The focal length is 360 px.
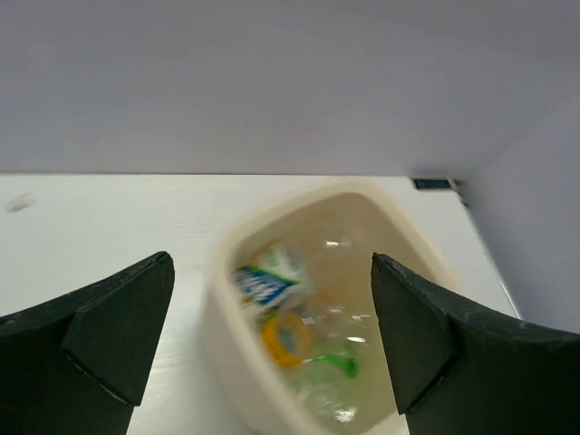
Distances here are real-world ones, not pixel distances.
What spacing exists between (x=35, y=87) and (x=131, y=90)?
104 mm

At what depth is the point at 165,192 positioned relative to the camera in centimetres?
57.6

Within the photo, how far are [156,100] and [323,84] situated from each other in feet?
0.743

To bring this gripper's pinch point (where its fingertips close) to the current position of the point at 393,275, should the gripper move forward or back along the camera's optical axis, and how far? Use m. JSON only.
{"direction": "back", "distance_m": 0.033}

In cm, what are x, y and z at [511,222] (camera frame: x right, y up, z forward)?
(48.2, -0.3, 74.4)

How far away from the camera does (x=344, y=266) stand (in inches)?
16.71

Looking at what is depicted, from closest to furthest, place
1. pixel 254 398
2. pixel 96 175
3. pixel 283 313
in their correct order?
pixel 254 398 < pixel 283 313 < pixel 96 175

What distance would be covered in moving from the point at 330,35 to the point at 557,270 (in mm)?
609

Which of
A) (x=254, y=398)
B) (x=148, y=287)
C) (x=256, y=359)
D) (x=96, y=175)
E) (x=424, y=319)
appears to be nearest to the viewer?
(x=424, y=319)

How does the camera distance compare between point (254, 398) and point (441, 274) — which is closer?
point (254, 398)

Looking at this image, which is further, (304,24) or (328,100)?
(328,100)

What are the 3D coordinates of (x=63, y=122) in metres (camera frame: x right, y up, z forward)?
(-0.286, 0.128, 0.460)

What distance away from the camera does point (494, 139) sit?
28.15 inches

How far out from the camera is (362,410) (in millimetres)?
344

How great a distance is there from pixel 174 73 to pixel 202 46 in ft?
0.166

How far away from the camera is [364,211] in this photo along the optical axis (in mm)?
365

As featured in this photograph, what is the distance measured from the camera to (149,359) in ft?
0.407

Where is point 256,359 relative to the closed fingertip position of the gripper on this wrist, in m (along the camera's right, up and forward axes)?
(-0.014, -0.080, 0.098)

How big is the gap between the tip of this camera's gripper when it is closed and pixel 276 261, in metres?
0.239

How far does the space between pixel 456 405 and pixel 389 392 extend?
0.303m

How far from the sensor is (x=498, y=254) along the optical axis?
2.535 feet

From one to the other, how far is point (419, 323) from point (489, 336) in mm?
32

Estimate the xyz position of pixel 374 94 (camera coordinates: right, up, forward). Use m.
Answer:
(0.137, 0.189, 0.532)

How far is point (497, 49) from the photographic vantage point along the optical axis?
501 mm

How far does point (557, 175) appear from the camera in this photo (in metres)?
0.657

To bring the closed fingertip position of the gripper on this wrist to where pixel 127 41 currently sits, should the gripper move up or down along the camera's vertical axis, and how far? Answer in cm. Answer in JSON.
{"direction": "up", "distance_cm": 21.1}

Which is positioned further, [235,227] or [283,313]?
[283,313]
